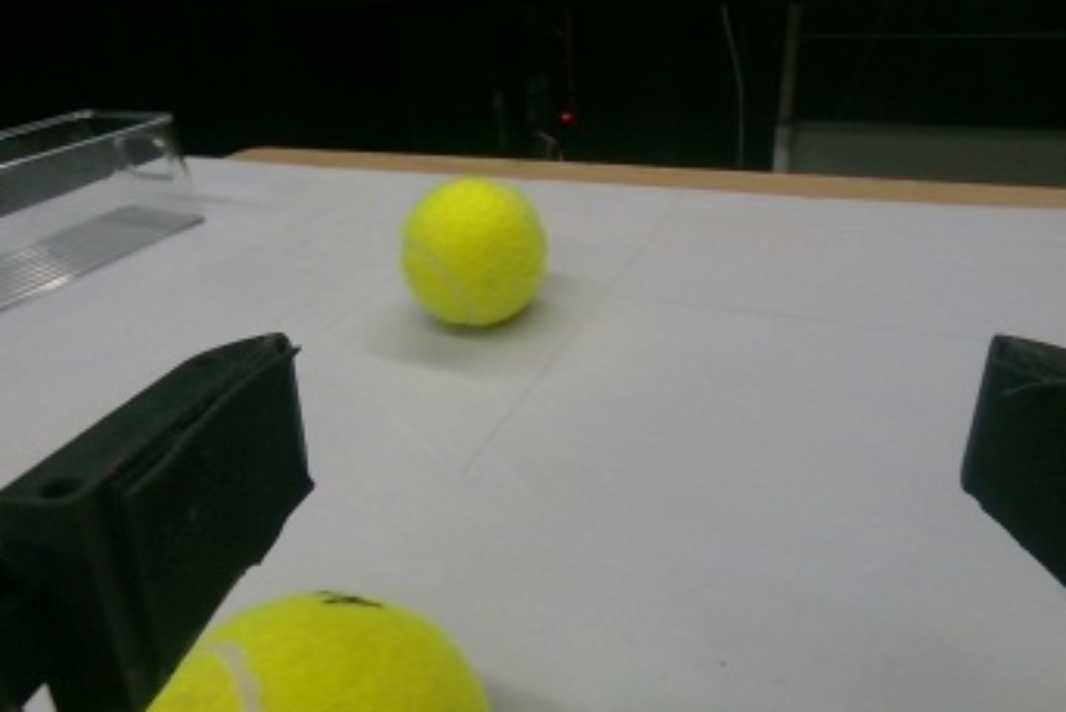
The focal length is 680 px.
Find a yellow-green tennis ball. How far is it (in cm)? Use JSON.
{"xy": [473, 237], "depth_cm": 27.9}
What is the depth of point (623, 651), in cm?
17.2
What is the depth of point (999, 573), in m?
0.18
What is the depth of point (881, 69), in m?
1.45
